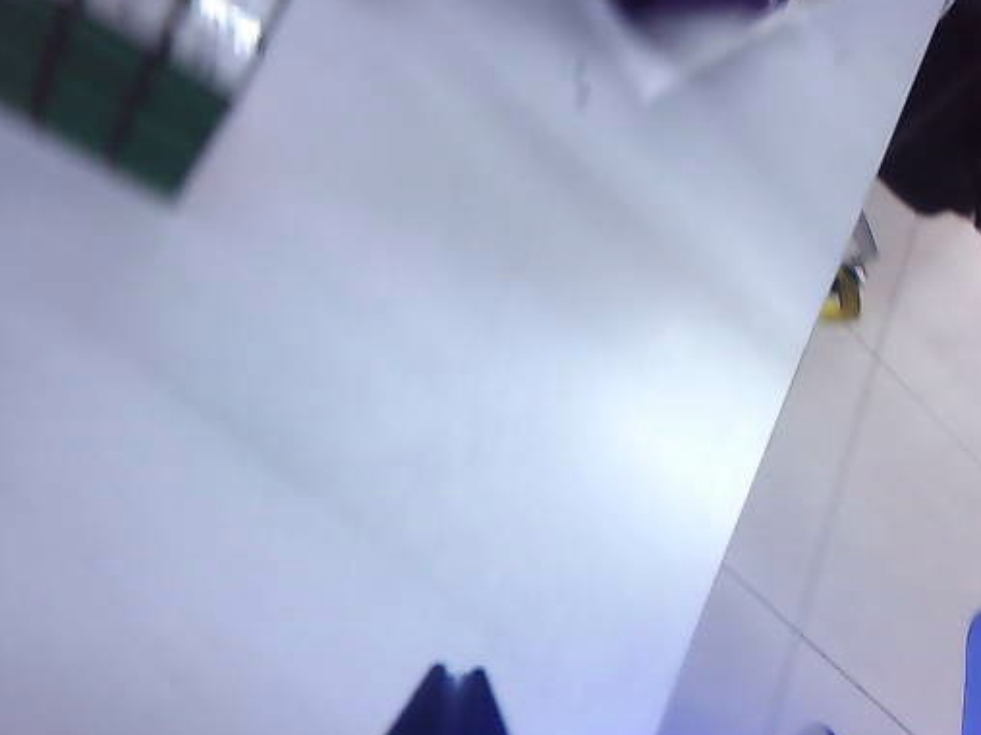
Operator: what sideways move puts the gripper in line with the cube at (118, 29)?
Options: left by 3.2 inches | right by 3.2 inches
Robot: left by 3.2 inches
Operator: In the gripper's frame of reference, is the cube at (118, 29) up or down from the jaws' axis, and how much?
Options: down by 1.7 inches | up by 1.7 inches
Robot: up by 1.7 inches
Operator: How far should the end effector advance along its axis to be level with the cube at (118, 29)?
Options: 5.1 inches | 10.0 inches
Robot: 5.1 inches
